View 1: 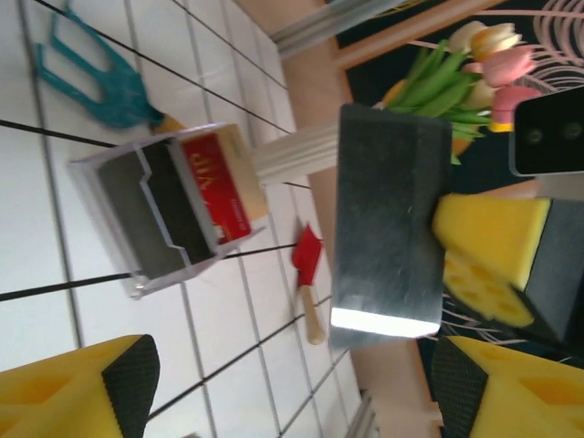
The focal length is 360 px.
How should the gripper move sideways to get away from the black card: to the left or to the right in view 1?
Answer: left
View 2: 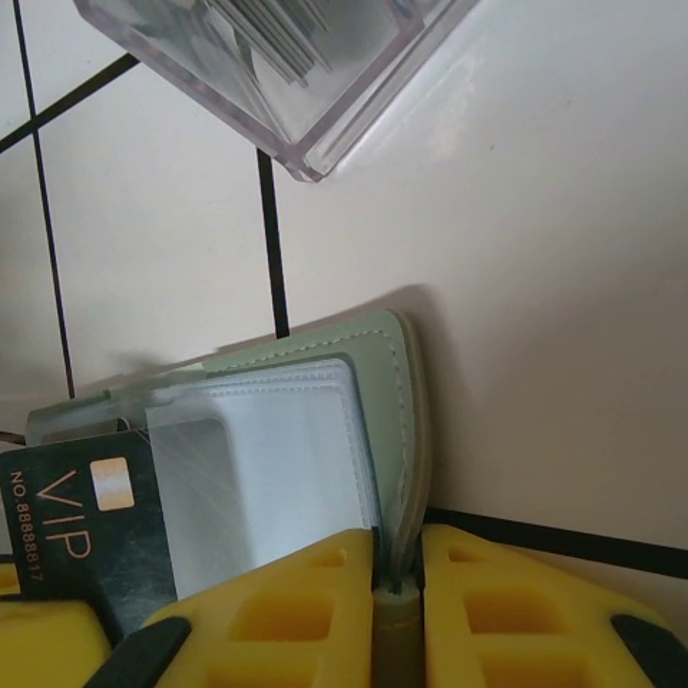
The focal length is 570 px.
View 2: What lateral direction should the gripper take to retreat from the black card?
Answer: right
